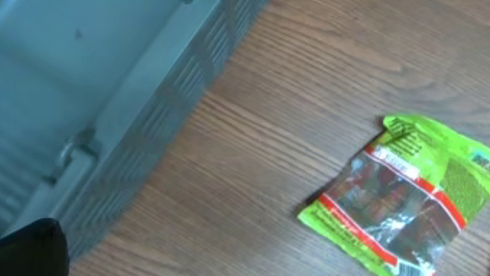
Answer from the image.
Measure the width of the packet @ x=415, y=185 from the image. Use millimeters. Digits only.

122

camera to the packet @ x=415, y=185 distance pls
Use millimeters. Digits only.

440

